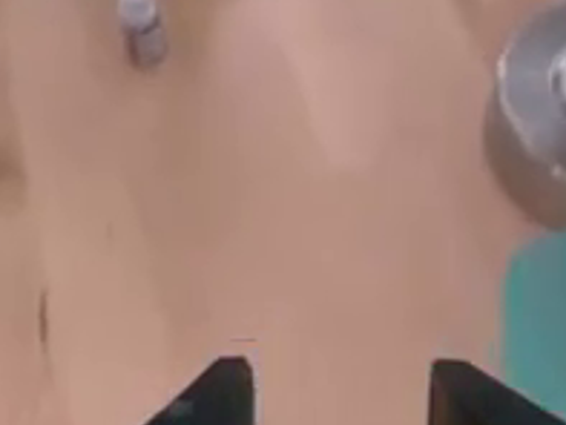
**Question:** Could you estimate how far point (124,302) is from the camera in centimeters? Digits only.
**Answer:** 40.5

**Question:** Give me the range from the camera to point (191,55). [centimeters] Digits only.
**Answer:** 48.7

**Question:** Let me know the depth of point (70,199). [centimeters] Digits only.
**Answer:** 43.8

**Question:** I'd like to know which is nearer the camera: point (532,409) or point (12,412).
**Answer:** point (532,409)

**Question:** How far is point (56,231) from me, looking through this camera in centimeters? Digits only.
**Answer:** 42.7

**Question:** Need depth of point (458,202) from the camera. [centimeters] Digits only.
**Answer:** 42.9

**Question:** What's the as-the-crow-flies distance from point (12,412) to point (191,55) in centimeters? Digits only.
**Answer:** 20.8

